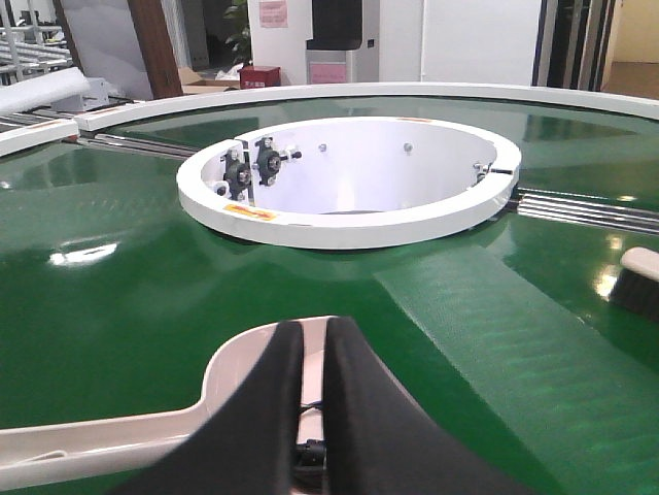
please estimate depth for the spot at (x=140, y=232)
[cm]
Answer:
Approximately 72.7 cm.
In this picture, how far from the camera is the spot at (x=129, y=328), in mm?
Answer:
About 514 mm from the camera.
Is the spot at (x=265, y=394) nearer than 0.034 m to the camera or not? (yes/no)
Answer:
no
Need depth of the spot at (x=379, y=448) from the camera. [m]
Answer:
About 0.069 m.
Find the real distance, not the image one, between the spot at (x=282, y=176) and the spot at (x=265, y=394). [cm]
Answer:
It comes to 106.0 cm.
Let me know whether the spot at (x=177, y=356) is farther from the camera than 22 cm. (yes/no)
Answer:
yes
